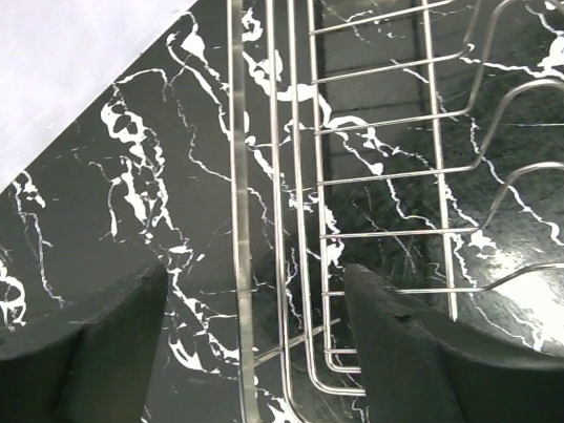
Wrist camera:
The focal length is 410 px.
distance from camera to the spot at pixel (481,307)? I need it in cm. The spot at pixel (481,307) sits about 22.6 centimetres away.
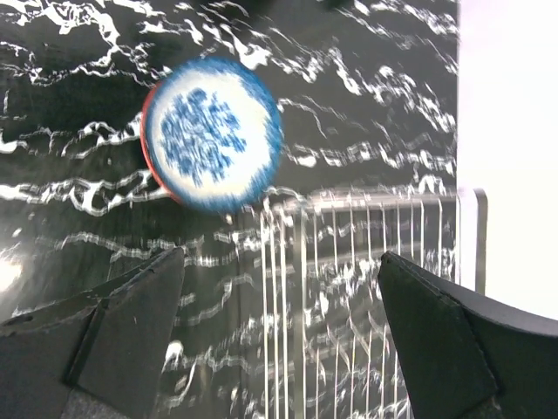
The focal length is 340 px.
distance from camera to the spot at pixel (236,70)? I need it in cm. The spot at pixel (236,70) sits about 27.3 centimetres away.
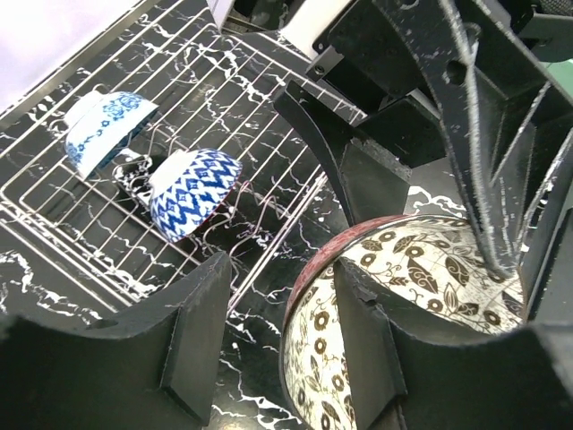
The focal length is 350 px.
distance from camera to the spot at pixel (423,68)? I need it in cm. The spot at pixel (423,68) sits about 13.6 centimetres away.
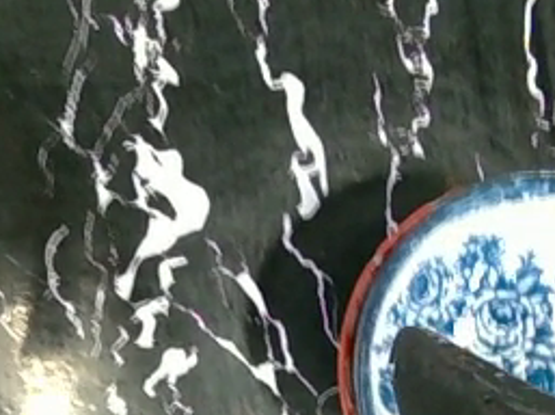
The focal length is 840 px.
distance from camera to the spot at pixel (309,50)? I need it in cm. The spot at pixel (309,50) sits about 32.0 centimetres away.
